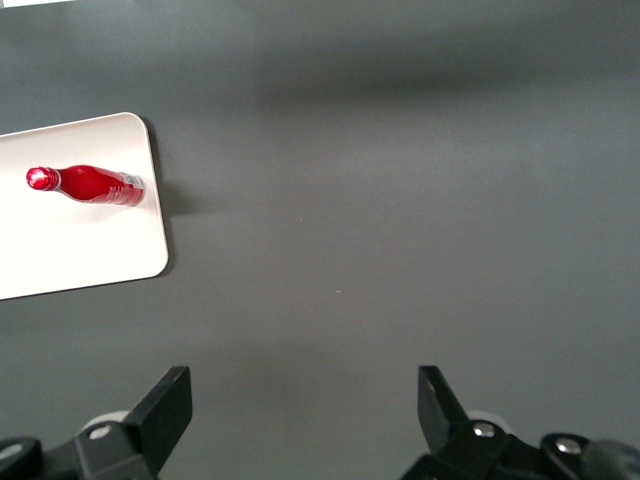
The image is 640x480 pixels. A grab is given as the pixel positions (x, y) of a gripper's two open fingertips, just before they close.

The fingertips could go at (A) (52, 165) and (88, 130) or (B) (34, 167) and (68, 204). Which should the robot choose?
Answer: B

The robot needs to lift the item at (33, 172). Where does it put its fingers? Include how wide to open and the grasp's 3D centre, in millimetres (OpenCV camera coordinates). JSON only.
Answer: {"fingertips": [[62, 201], [67, 161]], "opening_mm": 49, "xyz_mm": [-322, -73, 473]}

